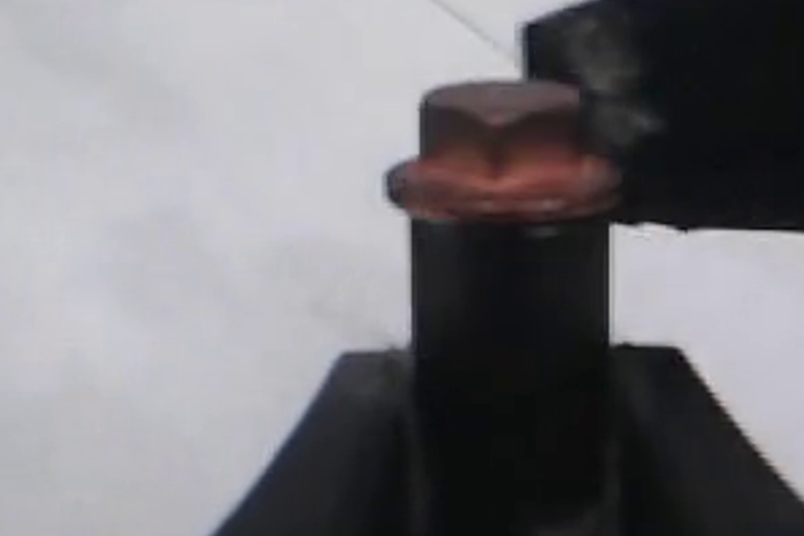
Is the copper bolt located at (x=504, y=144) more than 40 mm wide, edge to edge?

no

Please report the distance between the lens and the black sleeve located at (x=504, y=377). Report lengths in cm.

10.6

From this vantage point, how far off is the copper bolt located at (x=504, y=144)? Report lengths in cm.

10.7

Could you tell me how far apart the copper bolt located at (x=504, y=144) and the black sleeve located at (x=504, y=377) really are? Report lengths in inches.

0.7

